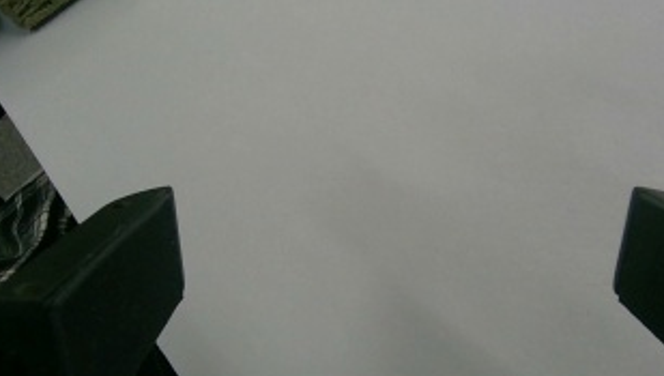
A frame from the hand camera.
the point at (484,340) further from lens than the point at (263,252)
(Y/N) N
whats closer to the camera the point at (136,213) or the point at (235,235) the point at (136,213)
Is the point at (531,218) farther from the camera than the point at (435,87)? (Y/N) N
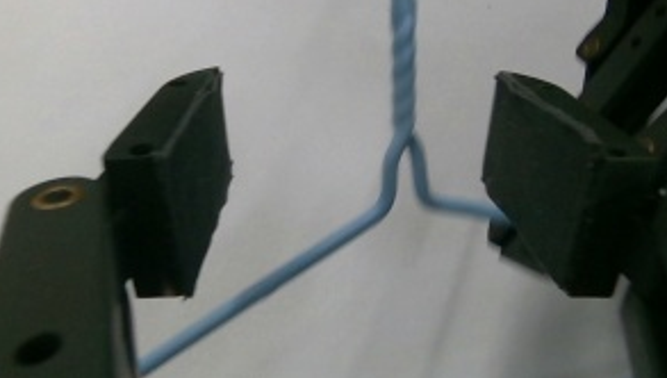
the point at (274,344) further from lens than the point at (48,324)
(Y/N) Y
whats closer to the camera the point at (169,7) or the point at (363,183) the point at (363,183)
Is the point at (219,64) farther from the camera than the point at (401,181)? (Y/N) Y
